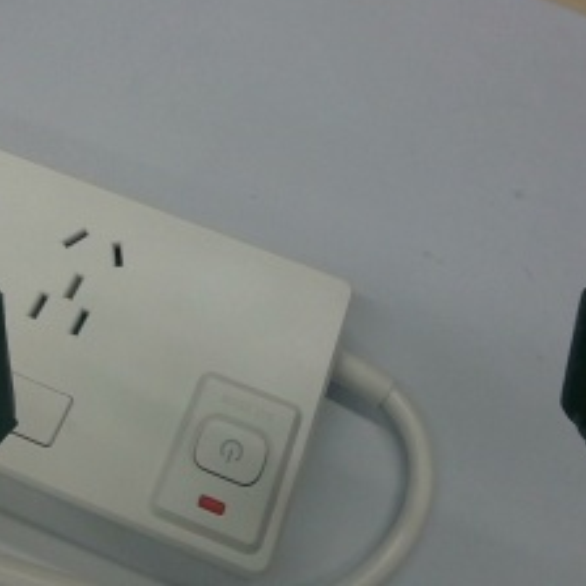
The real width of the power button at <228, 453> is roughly 0.018 m.
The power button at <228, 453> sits 0.144 m from the camera.
